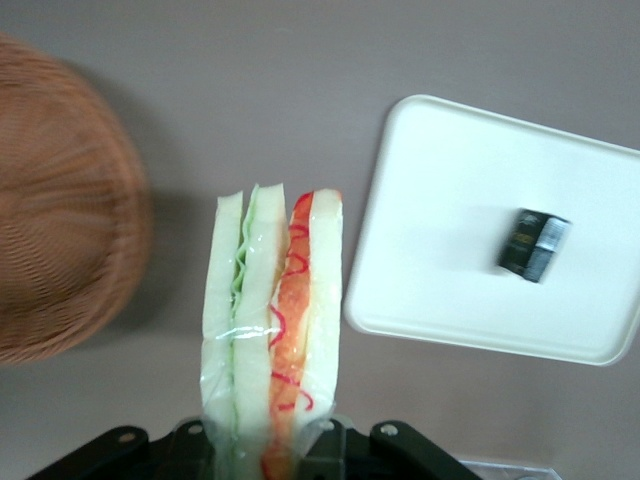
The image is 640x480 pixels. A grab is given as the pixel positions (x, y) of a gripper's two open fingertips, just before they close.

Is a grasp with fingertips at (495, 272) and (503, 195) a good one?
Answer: No

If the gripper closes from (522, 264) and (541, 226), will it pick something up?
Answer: No

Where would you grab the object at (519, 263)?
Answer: [[520, 279], [527, 204]]

